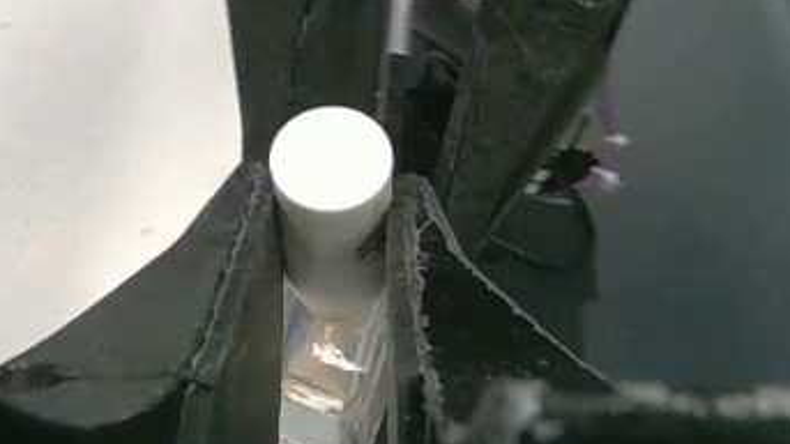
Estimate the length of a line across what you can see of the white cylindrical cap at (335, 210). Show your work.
True size ≈ 1.3 cm
Edges: (279, 210), (385, 210)
Size in pixels = 385 − 279 = 106 px
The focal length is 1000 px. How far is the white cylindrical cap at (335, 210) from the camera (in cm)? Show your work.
Distance from the camera = focal length × true size / size in pixels = 1000 × 1.3 / 106 = 12.3 cm
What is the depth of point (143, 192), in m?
0.56
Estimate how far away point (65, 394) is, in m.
0.07
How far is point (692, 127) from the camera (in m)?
0.70
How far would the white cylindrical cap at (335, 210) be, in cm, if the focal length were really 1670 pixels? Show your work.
Distance from the camera = focal length × true size / size in pixels = 1670 × 1.3 / 106 = 20.5 cm
